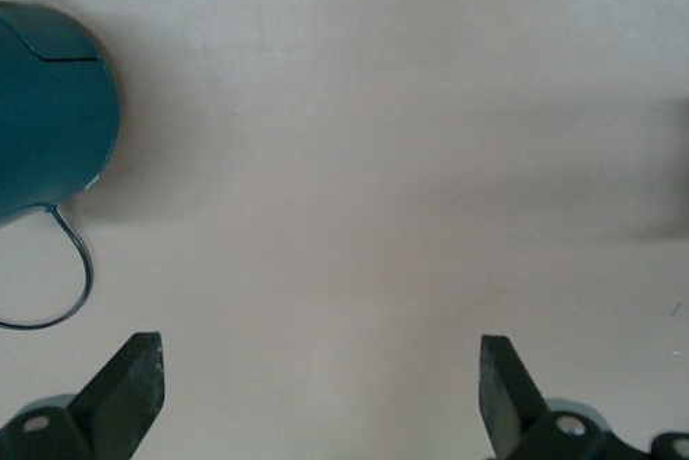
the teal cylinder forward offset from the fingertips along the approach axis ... 0.279 metres
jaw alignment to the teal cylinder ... Left by 0.269 metres / up by 0.091 metres
